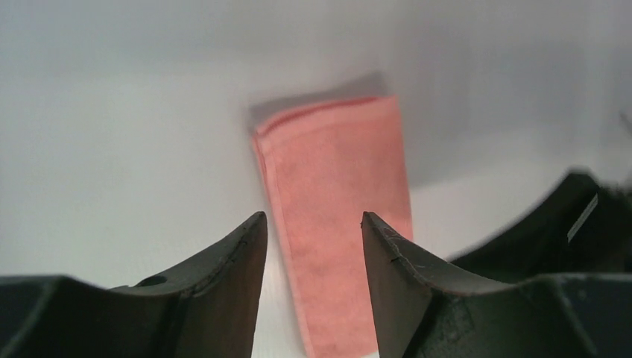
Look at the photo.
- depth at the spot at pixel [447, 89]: 31.4 centimetres
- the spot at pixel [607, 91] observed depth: 38.9 centimetres
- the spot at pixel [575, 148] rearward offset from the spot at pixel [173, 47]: 16.0 centimetres
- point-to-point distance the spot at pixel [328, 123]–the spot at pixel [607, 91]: 36.9 centimetres
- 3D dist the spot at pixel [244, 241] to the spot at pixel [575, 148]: 44.8 centimetres
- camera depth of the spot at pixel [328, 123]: 27.5 centimetres
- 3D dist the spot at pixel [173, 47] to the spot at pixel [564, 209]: 28.7 centimetres
